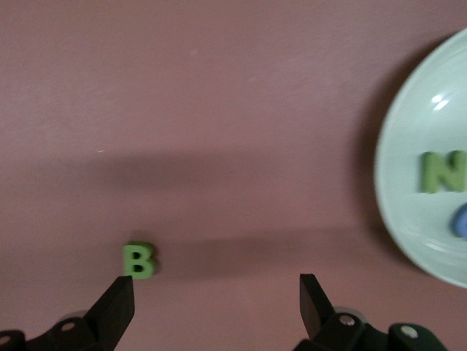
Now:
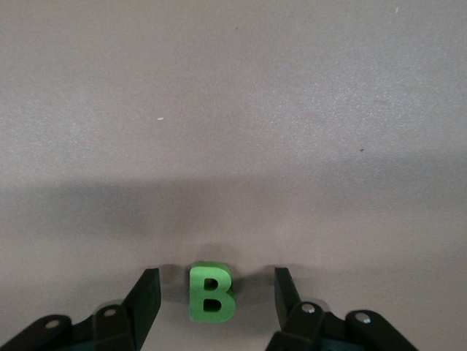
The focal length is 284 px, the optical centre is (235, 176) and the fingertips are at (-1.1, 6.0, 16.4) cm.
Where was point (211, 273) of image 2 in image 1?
[136, 248]
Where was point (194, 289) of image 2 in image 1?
[126, 259]
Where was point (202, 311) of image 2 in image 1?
[132, 271]
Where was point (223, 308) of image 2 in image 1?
[145, 270]
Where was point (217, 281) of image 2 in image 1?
[140, 253]
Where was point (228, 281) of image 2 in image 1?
[147, 254]
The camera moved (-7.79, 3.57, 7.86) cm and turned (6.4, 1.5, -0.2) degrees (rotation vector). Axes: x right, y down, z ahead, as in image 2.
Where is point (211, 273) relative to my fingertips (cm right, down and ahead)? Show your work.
In image 1: (136, 248)
Lens distortion: small
With the camera's turn undone = (136, 248) rotated by (-6.4, -1.5, 0.2) degrees = (124, 283)
Parallax in x = 124 - 211 = -87 px
Pixels from centre = 124 - 235 = -111 px
Depth = (focal length × move right - pixels from centre × move ahead) / parallax = (284 × (-7.79) - (-111) × 7.86) / (-87) = (-2212.36 - (-872.46)) / (-87) = -1339.9 / (-87) = 15.4 cm
Right of the camera = (x - centre x) × depth / focal length = (211 - 235) × 15.4 / 284 = -1.3 cm
Down from the camera = (y - centre y) × depth / focal length = (273 - 176) × 15.4 / 284 = 5.3 cm
Offset = (right, down, depth) - fingertips = (-1.3, 5.3, 15.4) - (-1.1, 6.0, 16.4) = (-0.2, -0.7, -1.0) cm
Between the fingers? yes
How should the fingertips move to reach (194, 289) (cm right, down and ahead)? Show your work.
In image 1: (126, 259)
Lens distortion: small
With the camera's turn undone = (126, 259) rotated by (-6.4, -1.5, 0.2) degrees = (112, 295)
Parallax in x = 112 - 194 = -82 px
Pixels from centre = 112 - 235 = -123 px
Depth = (focal length × move right - pixels from centre × move ahead) / parallax = (284 × (-7.79) - (-123) × 7.86) / (-82) = (-2212.36 - (-966.78)) / (-82) = -1245.58 / (-82) = 15.2 cm
Right of the camera = (x - centre x) × depth / focal length = (194 - 235) × 15.2 / 284 = -2.2 cm
Down from the camera = (y - centre y) × depth / focal length = (289 - 176) × 15.2 / 284 = 6.0 cm
Offset = (right, down, depth) - fingertips = (-2.2, 6.0, 15.2) - (-1.1, 6.0, 16.4) = (-1.1, 0.0, -1.2) cm
Between the fingers? yes
